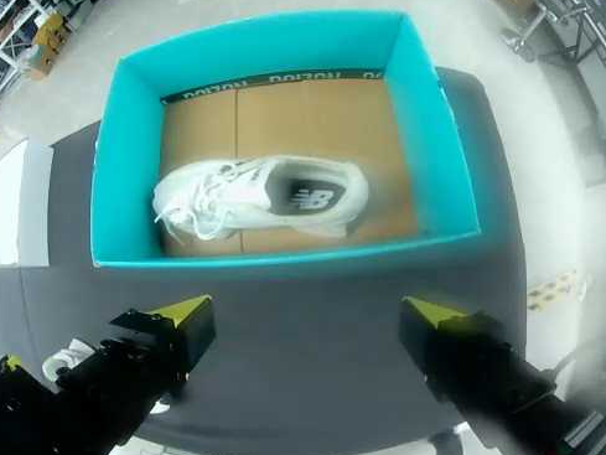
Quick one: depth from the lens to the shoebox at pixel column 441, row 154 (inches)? 10.0
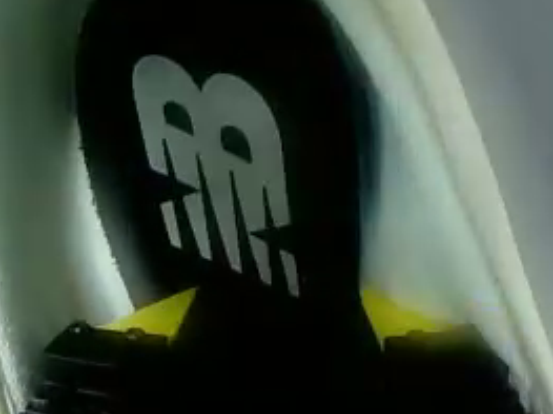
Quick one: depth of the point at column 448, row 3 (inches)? 3.9
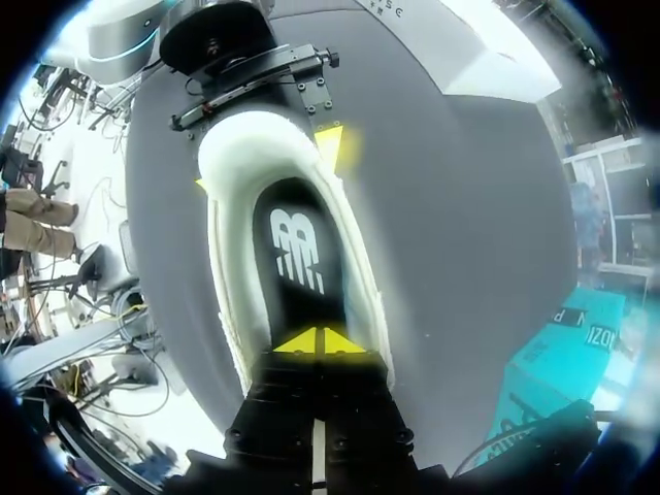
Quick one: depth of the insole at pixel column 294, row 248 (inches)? 5.5
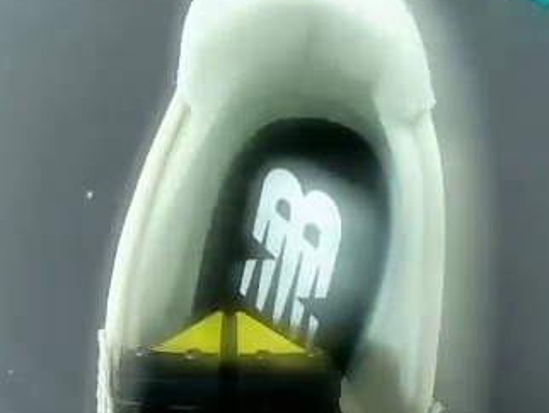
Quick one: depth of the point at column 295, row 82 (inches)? 3.6
